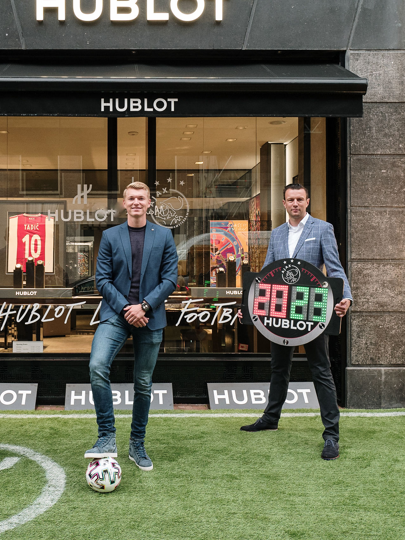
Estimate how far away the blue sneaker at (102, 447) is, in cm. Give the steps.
Edge pixels: (84, 454), (117, 454)
True size across the view ~ 20.7 cm
Size in the image = 117 - 84 = 33 px
Focal length ~ 630 px
Distance from the camera = focal length * true size / size in the image = 630 * 20.7 / 33 = 395.2 cm
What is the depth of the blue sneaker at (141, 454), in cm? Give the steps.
Edge pixels: (131, 437), (144, 470)
True size across the view ~ 25.0 cm
Size in the image = sqrt((144 - 131)**2 + (470 - 437)**2) = 35 px
Distance from the camera = focal length * true size / size in the image = 630 * 25.0 / 35 = 450.0 cm
